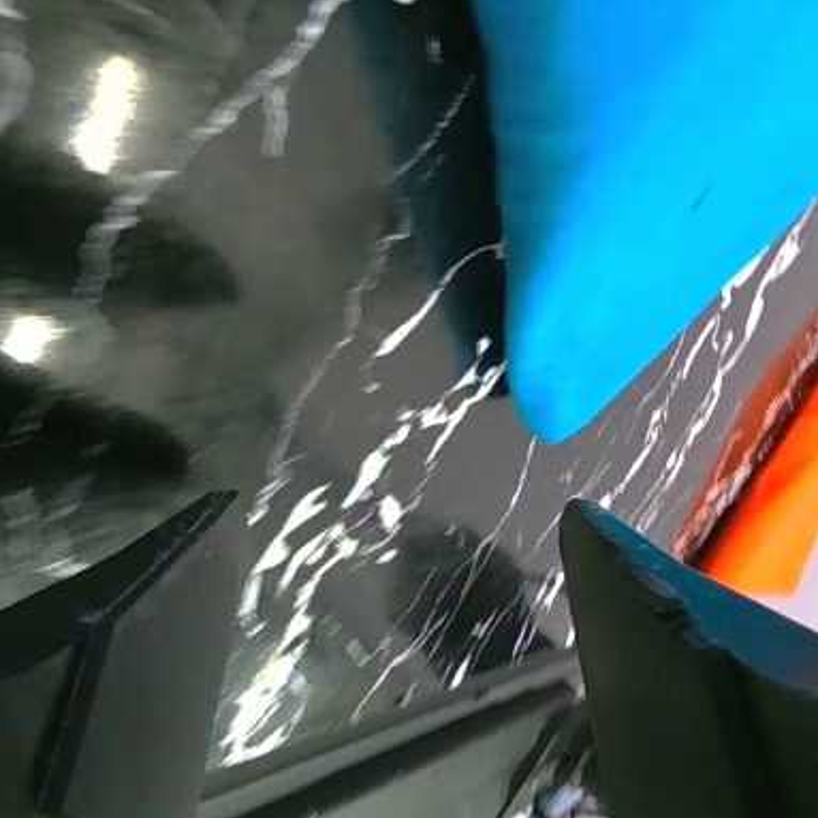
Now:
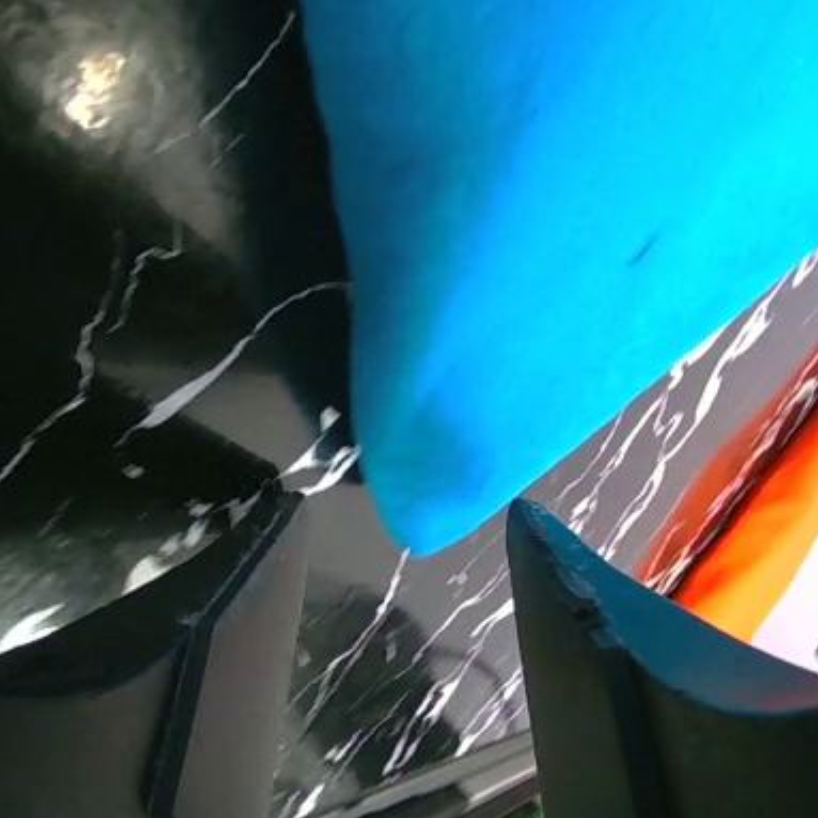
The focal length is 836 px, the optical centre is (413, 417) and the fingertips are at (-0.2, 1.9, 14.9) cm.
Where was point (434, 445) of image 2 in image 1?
[556, 359]
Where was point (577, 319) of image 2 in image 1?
[655, 257]
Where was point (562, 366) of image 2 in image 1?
[643, 290]
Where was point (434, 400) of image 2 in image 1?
[556, 327]
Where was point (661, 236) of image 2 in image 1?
[710, 190]
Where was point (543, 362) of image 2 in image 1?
[629, 288]
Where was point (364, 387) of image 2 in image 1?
[512, 321]
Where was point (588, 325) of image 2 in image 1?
[662, 261]
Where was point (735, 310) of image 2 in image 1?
[771, 236]
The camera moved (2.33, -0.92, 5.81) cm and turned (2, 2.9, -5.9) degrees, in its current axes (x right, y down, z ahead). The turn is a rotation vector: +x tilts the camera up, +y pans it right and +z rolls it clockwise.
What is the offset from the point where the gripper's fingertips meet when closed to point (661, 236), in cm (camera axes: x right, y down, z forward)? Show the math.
Same point in image 1: (710, 190)
Lens distortion: too large to triangulate
Estimated depth ≈ 14.7 cm
Right of the camera = (x - centre x) × depth / focal length = (661 - 413) × 14.7 / 836 = 4.4 cm
Down from the camera = (y - centre y) × depth / focal length = (236 - 417) × 14.7 / 836 = -3.2 cm
From the fingertips = (right, down, depth) - fingertips = (4.4, -3.2, 14.7) - (-0.2, 1.9, 14.9) = (4.6, -5.1, -0.2) cm
Between the fingers? no
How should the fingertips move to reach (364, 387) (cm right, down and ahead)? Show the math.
Same point in image 1: (512, 321)
Lens distortion: small
Corrected for the turn = (512, 321) rotated by (-2, -2.9, 5.9) degrees = (477, 359)
Disparity in x = 477 - 364 = 113 px
Pixels from centre = 477 - 413 = 64 px
Depth = (focal length × move right - pixels from centre × move ahead) / disparity = (836 × 2.33 - 64 × 5.81) / 113 = (1947.88 - 371.84) / 113 = 1576.04 / 113 = 13.9 cm
Right of the camera = (x - centre x) × depth / focal length = (364 - 413) × 13.9 / 836 = -0.8 cm
Down from the camera = (y - centre y) × depth / focal length = (387 - 417) × 13.9 / 836 = -0.5 cm
From the fingertips = (right, down, depth) - fingertips = (-0.8, -0.5, 13.9) - (-0.2, 1.9, 14.9) = (-0.6, -2.4, -1.0) cm
Between the fingers? no
